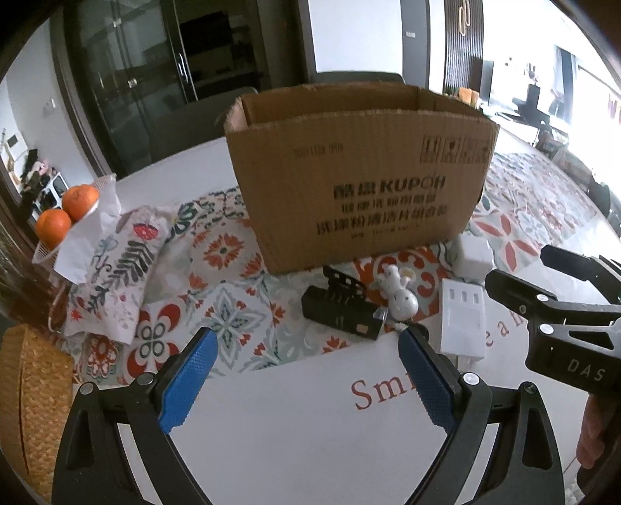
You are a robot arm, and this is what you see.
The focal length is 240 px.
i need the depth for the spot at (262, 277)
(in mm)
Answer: Roughly 244 millimetres.
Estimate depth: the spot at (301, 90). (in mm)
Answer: The camera is 217 millimetres from the spot at (301, 90).
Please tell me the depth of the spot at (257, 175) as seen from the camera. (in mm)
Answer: About 155 millimetres.
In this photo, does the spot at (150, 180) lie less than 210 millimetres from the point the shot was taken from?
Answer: no
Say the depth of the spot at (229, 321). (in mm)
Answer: Its depth is about 216 millimetres.
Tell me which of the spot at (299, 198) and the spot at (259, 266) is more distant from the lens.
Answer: The spot at (259, 266).
